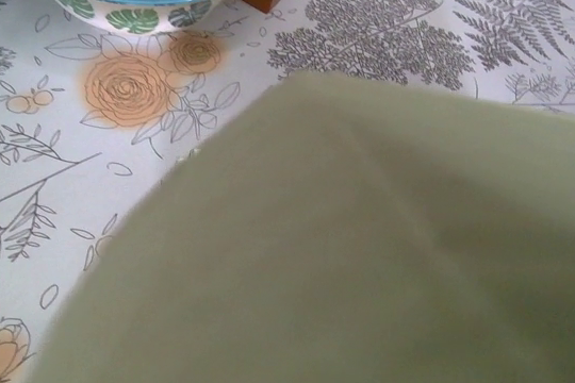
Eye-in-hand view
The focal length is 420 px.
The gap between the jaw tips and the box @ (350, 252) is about 4 in.
